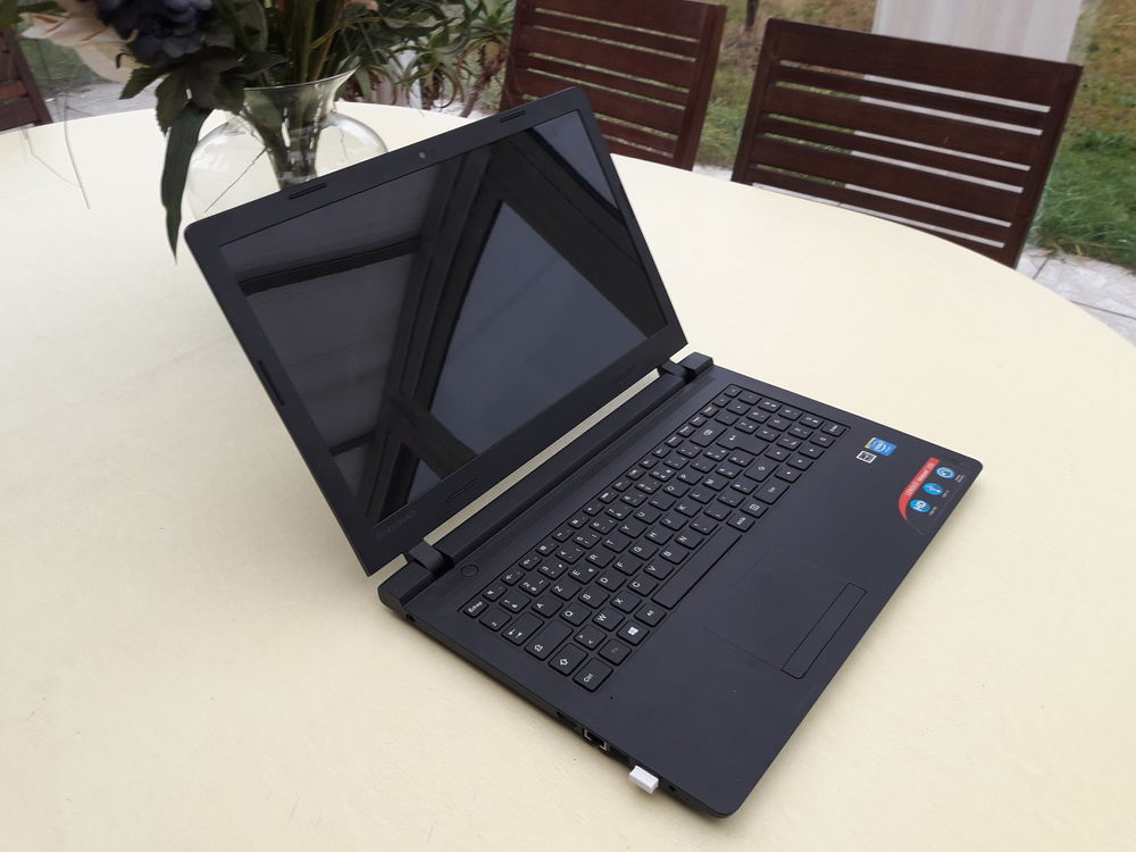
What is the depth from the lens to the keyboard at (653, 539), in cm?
66.9
